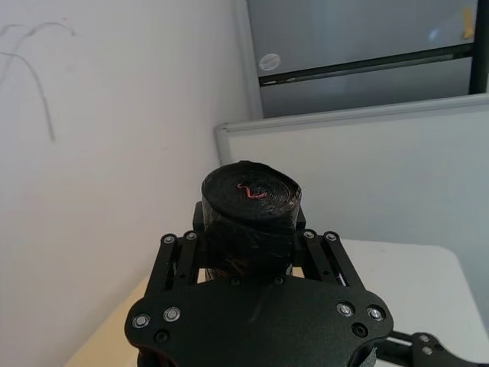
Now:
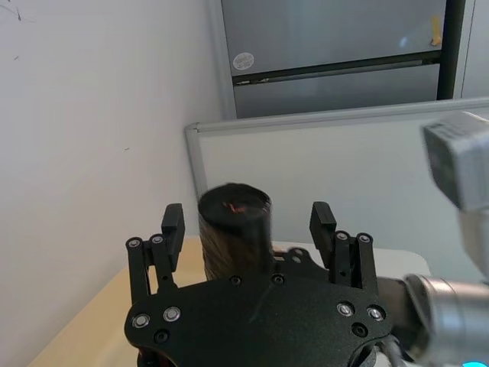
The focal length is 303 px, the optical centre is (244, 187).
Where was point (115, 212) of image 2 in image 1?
[153, 207]
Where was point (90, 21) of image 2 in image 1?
[131, 32]
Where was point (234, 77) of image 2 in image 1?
[260, 78]
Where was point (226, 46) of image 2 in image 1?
[253, 48]
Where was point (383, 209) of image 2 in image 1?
[412, 205]
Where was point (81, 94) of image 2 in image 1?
[123, 99]
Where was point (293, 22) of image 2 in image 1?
[319, 22]
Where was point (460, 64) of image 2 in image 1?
out of view
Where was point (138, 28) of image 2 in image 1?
[172, 36]
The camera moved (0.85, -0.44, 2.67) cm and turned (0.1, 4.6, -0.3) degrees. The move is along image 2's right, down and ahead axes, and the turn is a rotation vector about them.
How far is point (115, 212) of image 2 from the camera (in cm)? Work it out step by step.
Same point in image 1: (153, 207)
Lens distortion: small
Corrected for the turn = (153, 207) rotated by (-0.1, -4.6, 0.3) degrees = (126, 208)
Shift in x = 126 − 115 = 11 px
Pixels from centre = 126 − 244 = -118 px
Depth = (focal length × move right − pixels from centre × move ahead) ÷ shift = (303 × 0.85 − (-118) × 2.67) ÷ 11 = (257.55 − (-315.06)) ÷ 11 = 572.61 ÷ 11 = 52.1 cm
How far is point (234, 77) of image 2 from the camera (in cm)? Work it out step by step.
Same point in image 1: (260, 78)
Lens distortion: small
Corrected for the turn = (260, 78) rotated by (-0.1, -4.6, 0.3) degrees = (236, 79)
Shift in x = 236 − 234 = 2 px, too small to triangulate
Depth ≈ 96.5 cm
